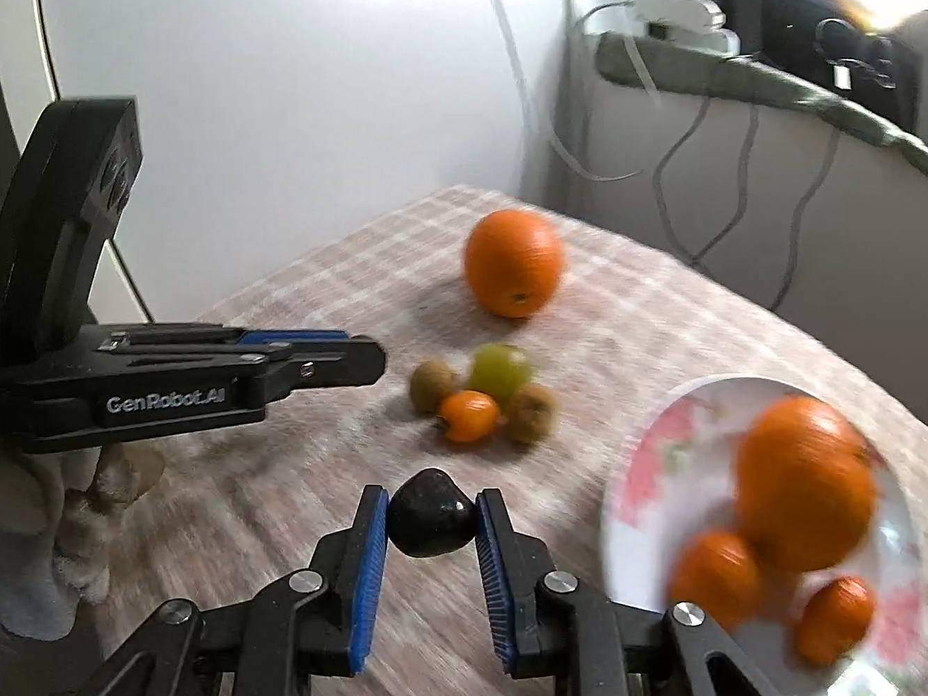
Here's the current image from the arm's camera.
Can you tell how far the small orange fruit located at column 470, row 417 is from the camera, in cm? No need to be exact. ~19 cm
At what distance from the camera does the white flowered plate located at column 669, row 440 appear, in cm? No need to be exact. ~16 cm
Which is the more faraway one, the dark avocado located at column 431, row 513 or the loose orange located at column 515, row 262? the loose orange
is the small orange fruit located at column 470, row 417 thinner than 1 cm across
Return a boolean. false
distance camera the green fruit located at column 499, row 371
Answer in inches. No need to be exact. ~8 in
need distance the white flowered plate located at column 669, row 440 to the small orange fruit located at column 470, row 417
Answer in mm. ~89 mm
